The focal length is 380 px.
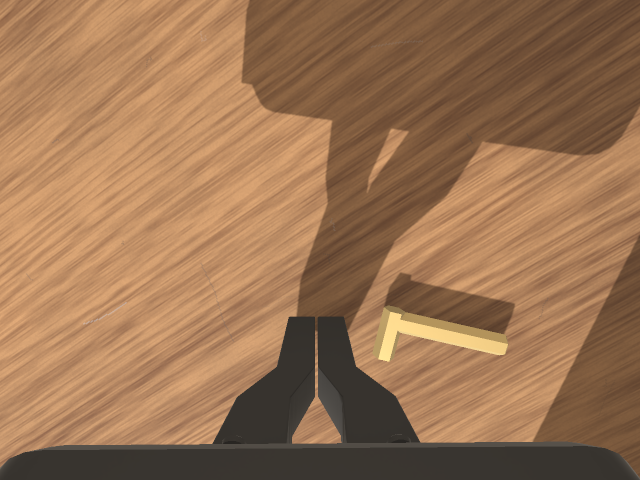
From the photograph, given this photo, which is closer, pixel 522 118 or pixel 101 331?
pixel 522 118

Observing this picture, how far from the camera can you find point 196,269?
0.467ft

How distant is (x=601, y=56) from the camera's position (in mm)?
122

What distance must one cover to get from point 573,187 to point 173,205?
0.139 m

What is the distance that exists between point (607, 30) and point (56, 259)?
206 mm

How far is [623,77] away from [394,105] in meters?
0.073

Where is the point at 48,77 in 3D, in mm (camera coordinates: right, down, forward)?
(-96, -57, 135)

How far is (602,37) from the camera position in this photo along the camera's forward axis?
0.121m

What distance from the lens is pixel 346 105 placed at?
130 millimetres

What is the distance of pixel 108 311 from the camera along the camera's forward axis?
147 mm

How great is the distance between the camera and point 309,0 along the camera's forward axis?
4.92 inches

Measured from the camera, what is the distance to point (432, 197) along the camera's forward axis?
0.132 meters

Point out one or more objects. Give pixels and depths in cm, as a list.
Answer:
- hex key (432, 330): 13.3 cm

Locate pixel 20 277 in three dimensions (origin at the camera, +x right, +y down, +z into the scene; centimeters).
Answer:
(-11.6, 1.4, 14.8)

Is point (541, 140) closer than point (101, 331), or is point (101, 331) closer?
point (541, 140)

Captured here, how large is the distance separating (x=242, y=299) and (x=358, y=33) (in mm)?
101

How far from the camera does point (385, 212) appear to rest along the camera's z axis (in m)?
0.134
